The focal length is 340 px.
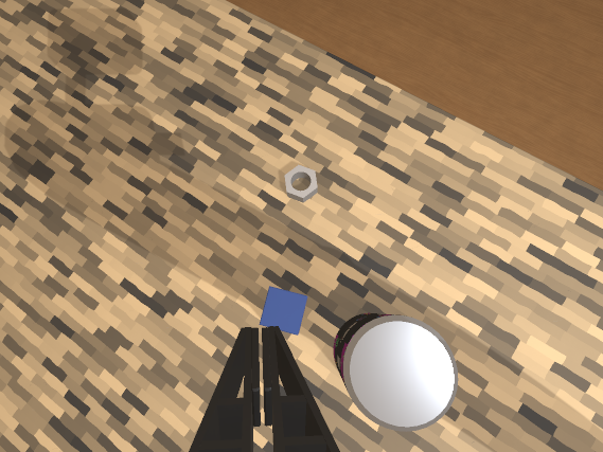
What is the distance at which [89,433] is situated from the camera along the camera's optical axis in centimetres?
31.7

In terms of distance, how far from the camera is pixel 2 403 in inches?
12.78

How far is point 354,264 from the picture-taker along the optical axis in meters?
0.353

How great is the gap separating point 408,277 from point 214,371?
216mm

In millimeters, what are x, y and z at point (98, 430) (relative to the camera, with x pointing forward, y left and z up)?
(317, 207, -209)

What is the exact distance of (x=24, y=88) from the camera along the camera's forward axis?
0.416 metres

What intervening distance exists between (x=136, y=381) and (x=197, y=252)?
14.7cm

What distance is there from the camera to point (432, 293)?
34.5 centimetres

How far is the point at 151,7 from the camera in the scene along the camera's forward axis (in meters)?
0.438

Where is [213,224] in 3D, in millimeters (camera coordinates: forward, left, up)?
(367, 98, 0)

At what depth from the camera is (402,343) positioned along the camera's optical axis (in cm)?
23.0

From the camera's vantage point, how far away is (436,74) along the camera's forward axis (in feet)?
4.809
